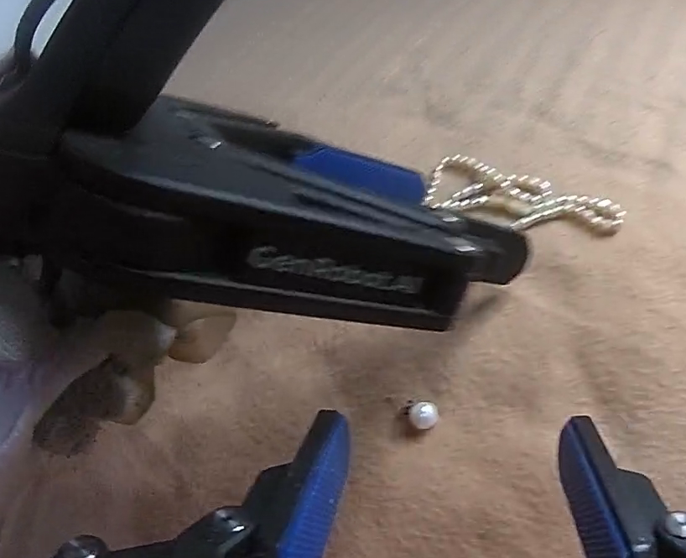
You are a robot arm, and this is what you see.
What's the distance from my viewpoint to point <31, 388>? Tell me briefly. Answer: The range from the camera to point <31, 388> is 11.4 cm.
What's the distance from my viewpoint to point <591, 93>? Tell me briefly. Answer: The range from the camera to point <591, 93> is 21.0 cm.
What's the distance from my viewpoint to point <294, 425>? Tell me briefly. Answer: The range from the camera to point <294, 425> is 18.0 cm.
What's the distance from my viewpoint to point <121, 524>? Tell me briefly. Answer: The range from the camera to point <121, 524> is 19.0 cm.
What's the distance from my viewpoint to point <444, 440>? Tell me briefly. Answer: The range from the camera to point <444, 440> is 15.5 cm.
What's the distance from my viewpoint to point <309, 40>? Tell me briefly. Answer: The range from the camera to point <309, 40> is 33.1 cm.
